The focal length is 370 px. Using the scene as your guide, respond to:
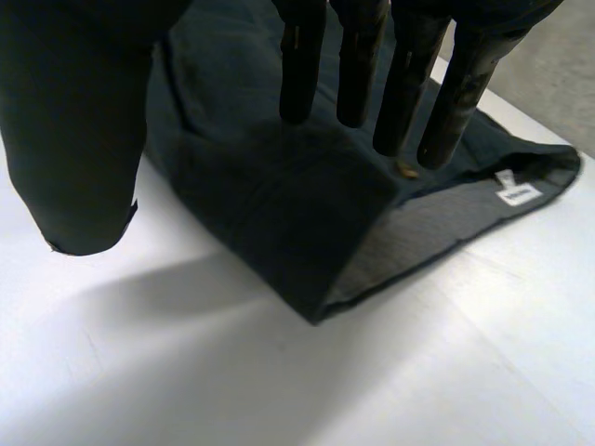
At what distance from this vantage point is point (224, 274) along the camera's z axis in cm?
16.4

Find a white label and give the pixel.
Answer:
[520, 194]

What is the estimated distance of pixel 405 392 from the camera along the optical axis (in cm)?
14.5

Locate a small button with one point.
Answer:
(406, 169)

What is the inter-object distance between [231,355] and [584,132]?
66.3 centimetres

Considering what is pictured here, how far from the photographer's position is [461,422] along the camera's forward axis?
14.4 centimetres

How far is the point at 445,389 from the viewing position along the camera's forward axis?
152 millimetres

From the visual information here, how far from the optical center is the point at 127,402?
0.395 feet

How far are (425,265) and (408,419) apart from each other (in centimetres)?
8.8

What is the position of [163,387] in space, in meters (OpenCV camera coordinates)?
(-0.045, 0.058, 0.126)

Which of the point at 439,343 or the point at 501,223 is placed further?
the point at 501,223

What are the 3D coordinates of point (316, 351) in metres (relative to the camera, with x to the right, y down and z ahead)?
(0.009, 0.052, 0.146)

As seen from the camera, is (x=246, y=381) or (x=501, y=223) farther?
(x=501, y=223)

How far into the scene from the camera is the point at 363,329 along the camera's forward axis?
159 mm

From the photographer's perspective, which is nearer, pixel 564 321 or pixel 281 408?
pixel 281 408

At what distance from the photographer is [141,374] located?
0.415ft

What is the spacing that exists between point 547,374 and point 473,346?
42 millimetres

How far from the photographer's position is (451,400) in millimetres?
150

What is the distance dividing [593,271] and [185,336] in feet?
0.98
